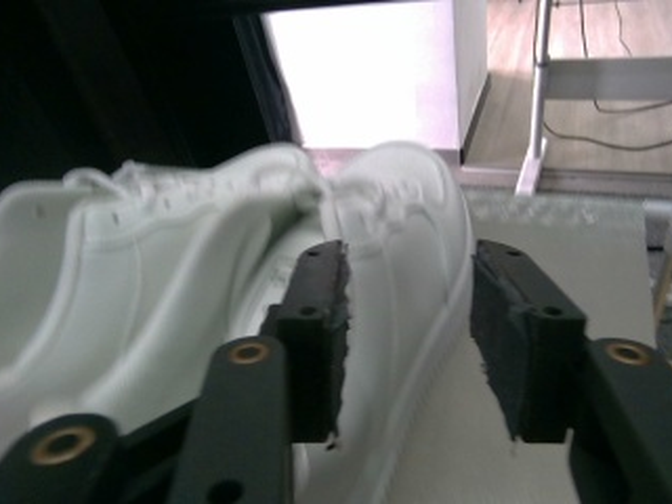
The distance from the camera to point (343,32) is 1658 mm.
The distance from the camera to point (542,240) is 272 mm.
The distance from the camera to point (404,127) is 1832 mm.
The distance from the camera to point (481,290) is 93 mm.
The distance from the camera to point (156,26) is 1369 mm.
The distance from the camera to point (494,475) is 188 mm.
